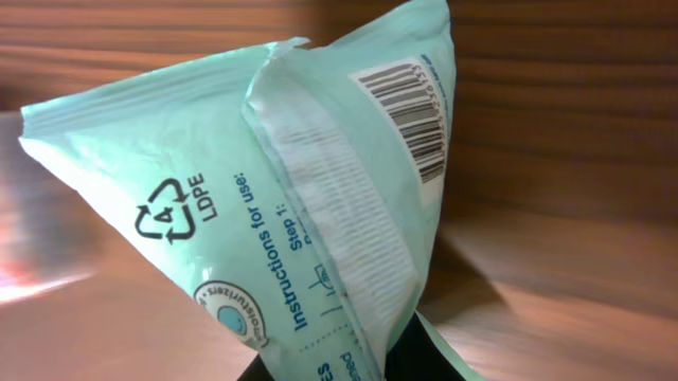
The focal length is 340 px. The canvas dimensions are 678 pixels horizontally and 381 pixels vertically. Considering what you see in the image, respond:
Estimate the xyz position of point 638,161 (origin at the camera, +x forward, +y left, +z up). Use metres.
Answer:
(0.089, -0.079, 0.007)

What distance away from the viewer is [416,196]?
0.249 feet

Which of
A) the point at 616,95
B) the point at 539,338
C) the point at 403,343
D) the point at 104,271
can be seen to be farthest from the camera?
the point at 104,271

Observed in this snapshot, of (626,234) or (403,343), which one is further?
(626,234)

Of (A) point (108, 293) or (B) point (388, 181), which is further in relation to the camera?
(A) point (108, 293)

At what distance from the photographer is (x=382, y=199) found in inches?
2.81

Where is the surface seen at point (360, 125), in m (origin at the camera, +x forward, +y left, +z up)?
(0.072, -0.005, 0.013)

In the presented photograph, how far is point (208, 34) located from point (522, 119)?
0.341 ft

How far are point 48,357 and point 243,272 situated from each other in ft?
0.712

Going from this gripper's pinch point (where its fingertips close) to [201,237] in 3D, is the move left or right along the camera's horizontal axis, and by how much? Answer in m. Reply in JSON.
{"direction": "left", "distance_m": 0.025}

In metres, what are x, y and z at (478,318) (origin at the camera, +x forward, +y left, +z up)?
(0.112, -0.047, -0.043)

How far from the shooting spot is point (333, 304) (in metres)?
0.064

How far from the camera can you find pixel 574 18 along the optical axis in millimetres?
86

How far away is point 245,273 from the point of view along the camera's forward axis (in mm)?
63

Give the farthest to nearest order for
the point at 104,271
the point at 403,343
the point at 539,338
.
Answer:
the point at 104,271 → the point at 539,338 → the point at 403,343

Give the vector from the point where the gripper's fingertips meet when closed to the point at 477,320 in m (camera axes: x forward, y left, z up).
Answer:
(0.018, -0.047, -0.008)

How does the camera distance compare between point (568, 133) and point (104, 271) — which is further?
point (104, 271)

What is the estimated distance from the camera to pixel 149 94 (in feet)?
0.249

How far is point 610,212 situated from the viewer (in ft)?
0.307

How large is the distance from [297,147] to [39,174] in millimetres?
148

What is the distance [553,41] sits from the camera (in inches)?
3.47

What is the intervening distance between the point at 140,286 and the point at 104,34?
0.108 meters

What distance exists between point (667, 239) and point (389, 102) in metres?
0.085

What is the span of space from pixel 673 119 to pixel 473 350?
0.087 m

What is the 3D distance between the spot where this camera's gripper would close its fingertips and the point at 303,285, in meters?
0.036

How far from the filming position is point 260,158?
6.7cm

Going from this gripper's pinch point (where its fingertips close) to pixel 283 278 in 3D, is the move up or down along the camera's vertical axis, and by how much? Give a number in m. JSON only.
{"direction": "up", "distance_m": 0.018}
